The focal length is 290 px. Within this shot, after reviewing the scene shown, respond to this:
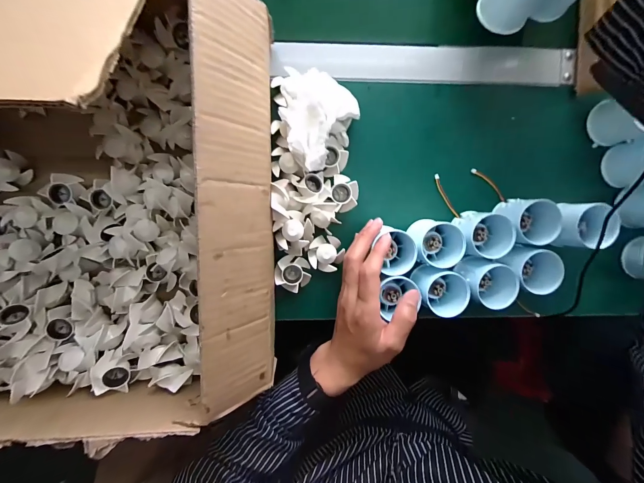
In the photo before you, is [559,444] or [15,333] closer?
[15,333]

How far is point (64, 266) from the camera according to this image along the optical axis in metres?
0.32

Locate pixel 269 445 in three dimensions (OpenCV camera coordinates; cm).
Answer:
(-6.2, 24.1, 34.7)

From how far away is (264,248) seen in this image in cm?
30.2

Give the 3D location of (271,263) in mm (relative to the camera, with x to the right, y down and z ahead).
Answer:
(-55, 24, 319)

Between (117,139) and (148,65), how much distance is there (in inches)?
3.24

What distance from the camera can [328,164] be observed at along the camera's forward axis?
1.157 ft

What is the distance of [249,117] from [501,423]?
852 millimetres

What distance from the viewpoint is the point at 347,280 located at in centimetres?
32.3

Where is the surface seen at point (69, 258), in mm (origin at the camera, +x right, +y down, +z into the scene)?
(-271, 18, 315)

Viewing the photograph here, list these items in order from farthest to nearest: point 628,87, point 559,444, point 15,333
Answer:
point 559,444, point 15,333, point 628,87

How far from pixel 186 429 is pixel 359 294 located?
7.97 inches

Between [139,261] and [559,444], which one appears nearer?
[139,261]

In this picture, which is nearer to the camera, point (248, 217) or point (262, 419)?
point (248, 217)

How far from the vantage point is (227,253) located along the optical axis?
0.26 m

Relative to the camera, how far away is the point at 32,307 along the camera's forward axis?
1.011 ft

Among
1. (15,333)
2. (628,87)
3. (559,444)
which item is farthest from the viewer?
(559,444)

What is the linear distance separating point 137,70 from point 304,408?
0.41 metres

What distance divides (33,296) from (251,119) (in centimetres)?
29.9

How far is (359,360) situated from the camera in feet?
1.06

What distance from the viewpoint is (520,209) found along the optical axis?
0.33 m

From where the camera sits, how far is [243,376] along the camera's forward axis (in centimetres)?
29.0

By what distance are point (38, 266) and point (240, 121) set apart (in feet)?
0.87
